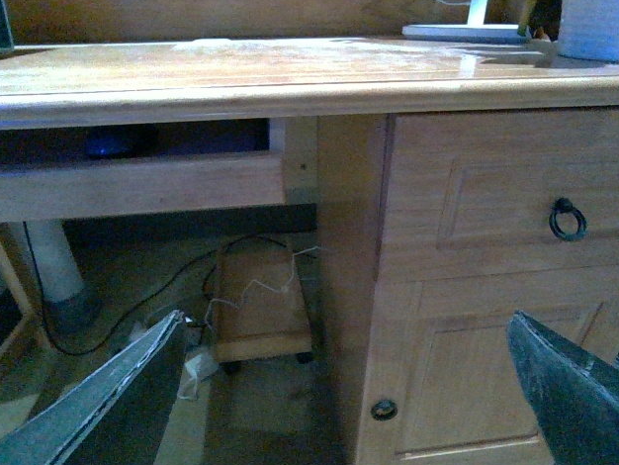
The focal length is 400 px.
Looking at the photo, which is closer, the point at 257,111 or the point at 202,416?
the point at 257,111

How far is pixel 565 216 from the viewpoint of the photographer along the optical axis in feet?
1.411

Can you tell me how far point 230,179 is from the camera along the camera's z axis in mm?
364

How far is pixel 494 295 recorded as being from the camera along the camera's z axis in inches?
19.25

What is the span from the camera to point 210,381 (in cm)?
93.8

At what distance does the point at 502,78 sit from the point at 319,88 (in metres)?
0.169

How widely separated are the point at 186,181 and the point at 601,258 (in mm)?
489

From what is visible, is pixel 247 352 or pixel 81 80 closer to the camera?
pixel 81 80

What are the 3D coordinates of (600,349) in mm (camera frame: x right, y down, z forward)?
(428, 172, 568)

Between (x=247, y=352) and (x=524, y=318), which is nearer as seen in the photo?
(x=524, y=318)

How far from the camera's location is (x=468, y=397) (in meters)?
0.593

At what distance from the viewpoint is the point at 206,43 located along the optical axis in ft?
2.297

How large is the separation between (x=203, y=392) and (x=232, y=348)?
13.1cm

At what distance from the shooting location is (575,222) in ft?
1.427

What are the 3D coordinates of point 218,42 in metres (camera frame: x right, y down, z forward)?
(-0.168, -0.349, 0.724)

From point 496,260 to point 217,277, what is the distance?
0.783 metres

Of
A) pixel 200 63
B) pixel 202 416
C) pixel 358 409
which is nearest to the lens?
pixel 200 63

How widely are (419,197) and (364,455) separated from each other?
1.544 feet

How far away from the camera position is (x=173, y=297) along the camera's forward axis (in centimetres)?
118.6

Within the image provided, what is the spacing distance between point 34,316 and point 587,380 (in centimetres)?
123.0

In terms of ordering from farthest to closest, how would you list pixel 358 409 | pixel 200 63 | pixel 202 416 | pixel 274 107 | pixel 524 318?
pixel 202 416, pixel 358 409, pixel 200 63, pixel 274 107, pixel 524 318

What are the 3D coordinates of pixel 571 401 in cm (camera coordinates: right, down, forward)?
(5.3, 3.4, 7.9)

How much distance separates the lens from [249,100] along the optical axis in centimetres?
32.4
